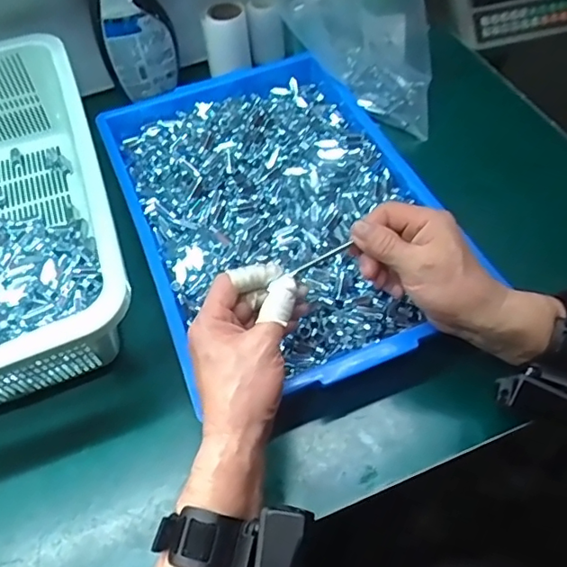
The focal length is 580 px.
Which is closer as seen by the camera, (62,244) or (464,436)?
(464,436)

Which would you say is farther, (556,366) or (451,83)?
(451,83)

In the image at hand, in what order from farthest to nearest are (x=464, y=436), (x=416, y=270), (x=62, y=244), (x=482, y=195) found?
(x=482, y=195), (x=62, y=244), (x=464, y=436), (x=416, y=270)

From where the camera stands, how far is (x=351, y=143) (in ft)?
2.070

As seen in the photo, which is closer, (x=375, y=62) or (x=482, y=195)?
(x=375, y=62)

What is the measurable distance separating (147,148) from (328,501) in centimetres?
42.9

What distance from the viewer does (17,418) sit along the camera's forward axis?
1.694 ft

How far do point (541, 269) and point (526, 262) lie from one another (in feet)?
0.099

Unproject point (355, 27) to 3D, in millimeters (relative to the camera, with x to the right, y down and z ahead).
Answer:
(89, -319, 719)

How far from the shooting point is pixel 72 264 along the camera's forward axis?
0.580 metres

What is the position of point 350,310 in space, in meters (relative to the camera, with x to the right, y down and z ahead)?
(0.062, 0.025, 0.535)

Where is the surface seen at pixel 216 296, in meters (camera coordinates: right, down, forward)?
(-0.050, 0.010, 0.432)

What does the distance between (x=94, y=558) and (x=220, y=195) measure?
34.5cm

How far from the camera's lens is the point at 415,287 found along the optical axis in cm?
44.7

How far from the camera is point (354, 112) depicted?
690 millimetres

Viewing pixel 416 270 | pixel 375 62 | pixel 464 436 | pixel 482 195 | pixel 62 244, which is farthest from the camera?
pixel 482 195

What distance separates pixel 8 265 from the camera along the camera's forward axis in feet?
1.816

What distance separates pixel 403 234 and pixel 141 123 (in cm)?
38.8

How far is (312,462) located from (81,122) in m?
0.393

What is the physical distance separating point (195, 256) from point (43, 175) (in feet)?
0.821

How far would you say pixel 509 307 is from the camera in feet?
1.439

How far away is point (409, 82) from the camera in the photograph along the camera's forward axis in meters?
0.723

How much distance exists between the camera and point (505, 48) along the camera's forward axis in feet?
3.634
